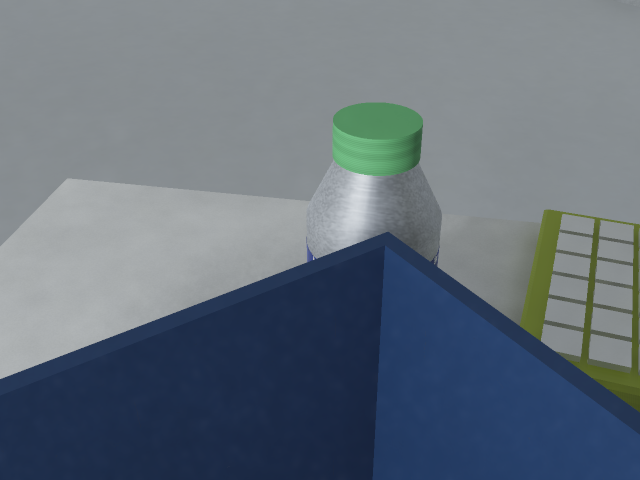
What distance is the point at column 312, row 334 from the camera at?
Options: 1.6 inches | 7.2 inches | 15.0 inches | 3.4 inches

7.2 inches

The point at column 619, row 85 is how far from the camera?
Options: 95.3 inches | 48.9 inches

95.3 inches

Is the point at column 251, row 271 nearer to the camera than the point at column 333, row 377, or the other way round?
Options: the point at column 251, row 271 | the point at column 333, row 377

the point at column 333, row 377

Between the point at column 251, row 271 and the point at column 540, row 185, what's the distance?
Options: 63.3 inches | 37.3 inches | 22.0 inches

63.3 inches

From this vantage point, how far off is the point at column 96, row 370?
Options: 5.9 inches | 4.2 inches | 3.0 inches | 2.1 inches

5.9 inches

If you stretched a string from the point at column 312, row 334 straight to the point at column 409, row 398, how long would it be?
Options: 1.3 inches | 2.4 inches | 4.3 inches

1.3 inches

